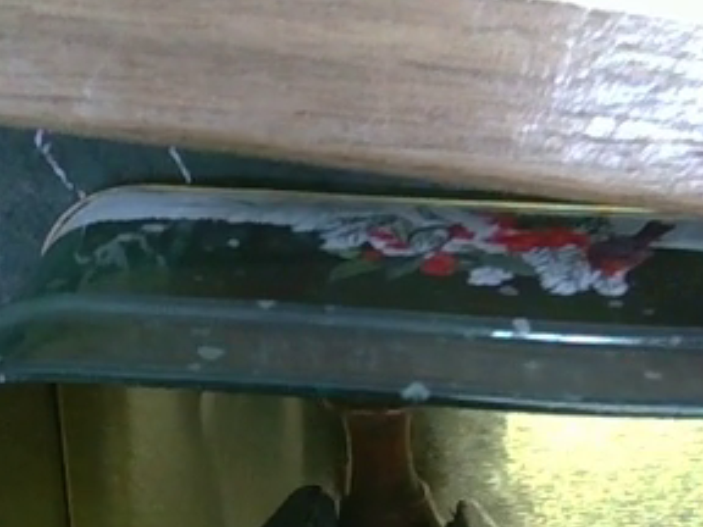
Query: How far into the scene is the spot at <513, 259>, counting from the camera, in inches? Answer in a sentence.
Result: The spot at <513, 259> has a depth from the camera of 4.7 inches.
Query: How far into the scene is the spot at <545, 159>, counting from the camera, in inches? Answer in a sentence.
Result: The spot at <545, 159> has a depth from the camera of 4.6 inches.
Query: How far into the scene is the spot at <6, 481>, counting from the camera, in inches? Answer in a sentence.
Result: The spot at <6, 481> has a depth from the camera of 4.9 inches.
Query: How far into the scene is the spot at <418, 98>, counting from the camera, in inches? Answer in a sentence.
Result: The spot at <418, 98> has a depth from the camera of 4.5 inches.
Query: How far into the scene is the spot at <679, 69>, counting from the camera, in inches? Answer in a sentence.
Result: The spot at <679, 69> has a depth from the camera of 4.4 inches.
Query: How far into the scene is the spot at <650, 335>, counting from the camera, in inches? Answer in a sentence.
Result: The spot at <650, 335> has a depth from the camera of 4.0 inches.
